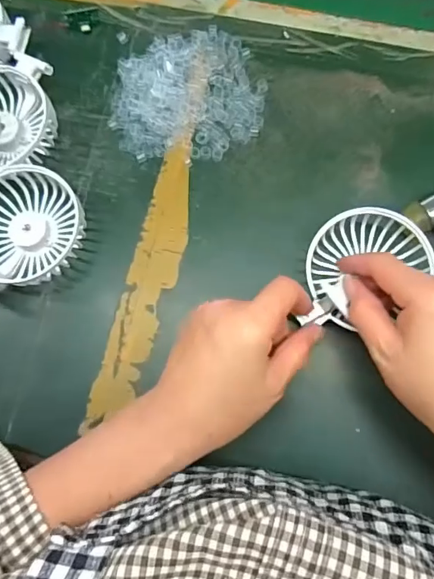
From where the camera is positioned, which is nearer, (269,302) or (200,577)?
(200,577)

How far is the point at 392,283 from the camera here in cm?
26.2

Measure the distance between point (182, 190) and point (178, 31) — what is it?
0.15 metres

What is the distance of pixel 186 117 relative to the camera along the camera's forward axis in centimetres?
37.2

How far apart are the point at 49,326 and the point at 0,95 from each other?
0.19m

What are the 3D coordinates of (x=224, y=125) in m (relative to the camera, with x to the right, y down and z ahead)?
(0.007, -0.137, 0.372)

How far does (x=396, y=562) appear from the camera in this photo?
18.7 centimetres

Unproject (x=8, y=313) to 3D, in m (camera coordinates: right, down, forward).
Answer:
(-0.159, 0.017, 0.365)

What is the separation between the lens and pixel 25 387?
36.0 centimetres

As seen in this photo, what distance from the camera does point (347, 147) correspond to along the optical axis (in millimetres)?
366

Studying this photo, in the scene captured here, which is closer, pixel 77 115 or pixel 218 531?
pixel 218 531

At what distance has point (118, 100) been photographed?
1.255 ft

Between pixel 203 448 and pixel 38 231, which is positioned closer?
pixel 203 448

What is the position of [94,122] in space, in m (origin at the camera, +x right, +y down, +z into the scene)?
(-0.102, -0.142, 0.386)

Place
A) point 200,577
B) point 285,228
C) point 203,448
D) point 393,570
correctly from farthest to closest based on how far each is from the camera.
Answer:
point 285,228, point 203,448, point 200,577, point 393,570

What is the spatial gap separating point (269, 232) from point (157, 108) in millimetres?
138

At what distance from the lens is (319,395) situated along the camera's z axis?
1.169 feet

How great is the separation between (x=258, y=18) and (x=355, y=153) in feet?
0.49

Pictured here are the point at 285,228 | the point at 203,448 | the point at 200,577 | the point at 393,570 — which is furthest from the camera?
the point at 285,228

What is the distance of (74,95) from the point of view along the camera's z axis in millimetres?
392

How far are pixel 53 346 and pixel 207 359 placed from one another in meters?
0.18

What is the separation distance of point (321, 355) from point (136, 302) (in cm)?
15.1

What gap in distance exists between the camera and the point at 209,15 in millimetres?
394
